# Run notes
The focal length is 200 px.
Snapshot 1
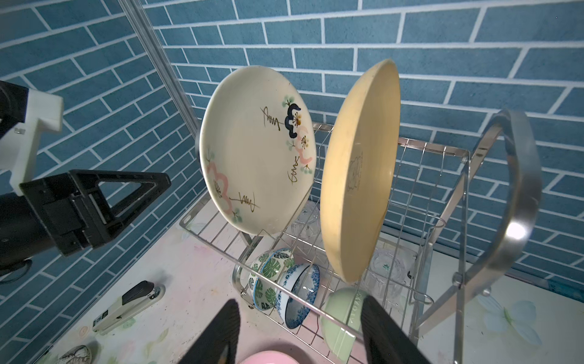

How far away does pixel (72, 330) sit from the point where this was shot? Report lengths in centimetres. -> 51.9 centimeters
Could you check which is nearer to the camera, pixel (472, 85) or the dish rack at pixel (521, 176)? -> The dish rack at pixel (521, 176)
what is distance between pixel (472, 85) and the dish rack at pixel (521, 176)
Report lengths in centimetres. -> 24.4 centimeters
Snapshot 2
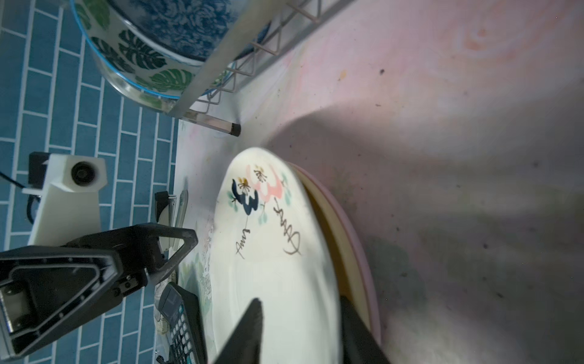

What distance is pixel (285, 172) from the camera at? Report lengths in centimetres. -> 10.9 centimeters
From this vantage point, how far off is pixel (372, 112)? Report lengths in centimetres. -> 13.6 centimeters
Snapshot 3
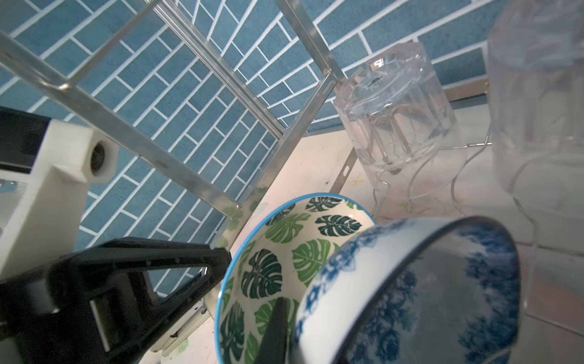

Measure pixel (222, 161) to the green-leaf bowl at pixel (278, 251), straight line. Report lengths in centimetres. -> 47.4 centimeters
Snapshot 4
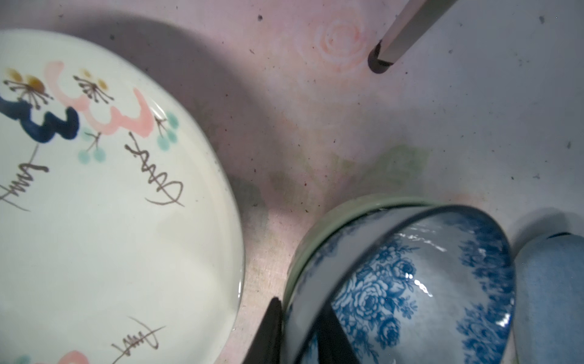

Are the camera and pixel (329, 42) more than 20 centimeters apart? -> No
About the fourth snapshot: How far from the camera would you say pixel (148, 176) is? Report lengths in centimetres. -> 11.2 centimeters
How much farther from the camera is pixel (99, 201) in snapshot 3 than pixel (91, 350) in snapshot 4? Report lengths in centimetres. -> 30.7 centimeters
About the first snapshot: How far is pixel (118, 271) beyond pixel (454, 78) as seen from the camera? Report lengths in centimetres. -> 32.9 centimeters
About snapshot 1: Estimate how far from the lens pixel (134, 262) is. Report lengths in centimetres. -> 68.0 centimeters
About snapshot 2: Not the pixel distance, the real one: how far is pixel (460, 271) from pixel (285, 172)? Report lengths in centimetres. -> 9.5 centimeters
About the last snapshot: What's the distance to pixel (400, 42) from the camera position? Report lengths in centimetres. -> 11.3 centimeters
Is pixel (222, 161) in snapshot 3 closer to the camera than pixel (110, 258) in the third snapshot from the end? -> No
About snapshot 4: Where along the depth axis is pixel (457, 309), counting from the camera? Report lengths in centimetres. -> 12.0 centimeters
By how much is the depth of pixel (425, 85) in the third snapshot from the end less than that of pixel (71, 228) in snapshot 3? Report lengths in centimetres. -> 2.0 centimeters
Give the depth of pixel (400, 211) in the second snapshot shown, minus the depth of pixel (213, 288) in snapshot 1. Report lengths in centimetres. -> -42.0 centimeters
